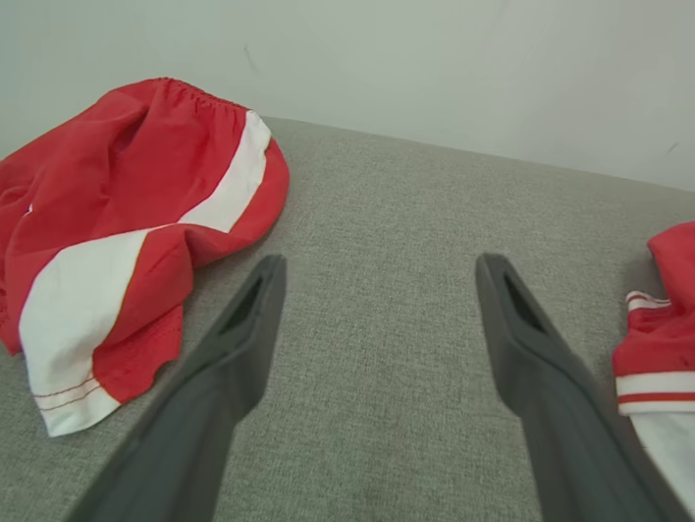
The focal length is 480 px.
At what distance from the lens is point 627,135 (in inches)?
22.58

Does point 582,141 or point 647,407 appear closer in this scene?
point 647,407

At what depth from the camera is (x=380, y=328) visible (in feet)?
0.779

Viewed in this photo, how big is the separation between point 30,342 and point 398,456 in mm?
147

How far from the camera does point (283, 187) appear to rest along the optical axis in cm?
31.7

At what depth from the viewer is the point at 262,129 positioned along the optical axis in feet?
1.143

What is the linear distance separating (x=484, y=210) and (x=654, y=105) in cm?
38.5

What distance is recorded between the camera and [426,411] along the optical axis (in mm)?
206

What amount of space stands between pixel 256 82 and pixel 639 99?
18.90 inches

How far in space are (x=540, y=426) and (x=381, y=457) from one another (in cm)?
13.0

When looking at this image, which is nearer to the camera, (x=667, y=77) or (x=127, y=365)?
(x=127, y=365)

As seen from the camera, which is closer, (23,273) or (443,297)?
(23,273)

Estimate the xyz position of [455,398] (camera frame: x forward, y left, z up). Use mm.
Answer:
(211, -47, -59)

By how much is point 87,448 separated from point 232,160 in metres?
0.198

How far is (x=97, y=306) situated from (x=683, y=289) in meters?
0.262

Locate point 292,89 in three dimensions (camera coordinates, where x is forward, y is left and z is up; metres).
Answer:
(0.615, 0.072, 0.223)

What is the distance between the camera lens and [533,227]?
1.046 ft

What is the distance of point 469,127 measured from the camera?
1.972 feet

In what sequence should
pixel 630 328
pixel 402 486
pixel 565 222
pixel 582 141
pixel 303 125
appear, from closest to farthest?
pixel 402 486 < pixel 630 328 < pixel 565 222 < pixel 303 125 < pixel 582 141

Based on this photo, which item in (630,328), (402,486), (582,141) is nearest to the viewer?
(402,486)

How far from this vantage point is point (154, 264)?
20.3cm

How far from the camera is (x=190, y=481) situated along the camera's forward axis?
0.068 metres

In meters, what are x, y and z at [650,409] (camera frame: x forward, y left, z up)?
(0.195, -0.125, -0.061)
